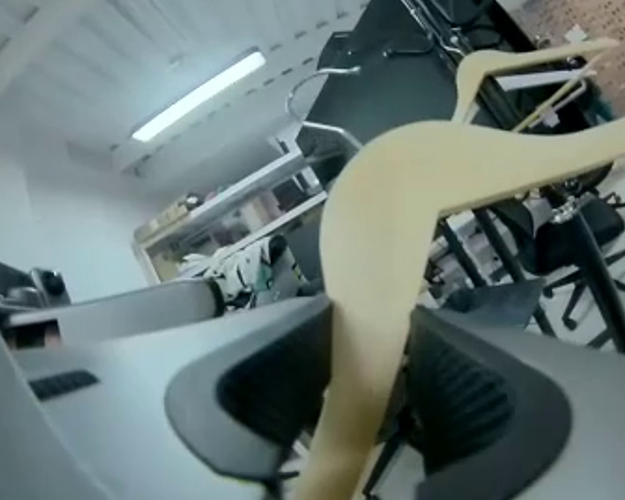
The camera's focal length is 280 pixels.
1. What's the depth to pixel (165, 129)?
[A] 100 cm [B] 166 cm [C] 277 cm
C
2. What's the distance between pixel (338, 148) and pixel (532, 252)?
[A] 115 cm [B] 57 cm
A
3. what's the gap in depth from pixel (347, 260) to pixel (299, 27)
[A] 320 cm [B] 516 cm [C] 198 cm [D] 834 cm
C
4. Which is closest to the camera between pixel (338, 148) and pixel (249, 180)?
[A] pixel (249, 180) [B] pixel (338, 148)
B
5. distance pixel (624, 224) and pixel (249, 180)
[A] 252 cm [B] 400 cm [C] 159 cm [D] 100 cm
A
6. Depth of pixel (624, 224) from the viewer?
[A] 85 cm [B] 58 cm
A
